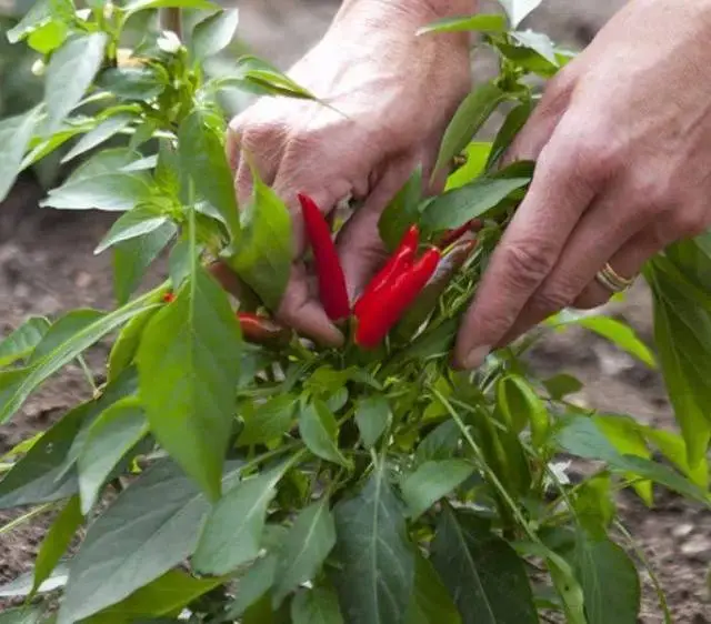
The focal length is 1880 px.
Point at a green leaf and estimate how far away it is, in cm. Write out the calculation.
Pixel: (192, 378)
Edge pixels: (197, 267), (210, 497)
Size in pixels = sqrt((210 - 197)**2 + (497 - 267)**2) = 230 px
Real size ~ 8.2 cm
Distance = focal length * real size / size in pixels = 1880 * 8.2 / 230 = 67.0 cm
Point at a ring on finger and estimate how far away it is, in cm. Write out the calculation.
Pixel: (613, 279)
Edge pixels: (598, 272), (630, 285)
Size in pixels = sqrt((630 - 598)**2 + (285 - 272)**2) = 35 px
Real size ~ 1.5 cm
Distance = focal length * real size / size in pixels = 1880 * 1.5 / 35 = 80.6 cm
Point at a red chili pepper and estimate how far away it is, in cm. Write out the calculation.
Pixel: (326, 261)
Edge pixels: (307, 195), (341, 318)
Size in pixels = sqrt((341 - 307)**2 + (318 - 195)**2) = 128 px
Real size ~ 5.3 cm
Distance = focal length * real size / size in pixels = 1880 * 5.3 / 128 = 77.8 cm
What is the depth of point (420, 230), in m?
0.777
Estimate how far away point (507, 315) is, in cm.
79.6
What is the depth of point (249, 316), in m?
0.772
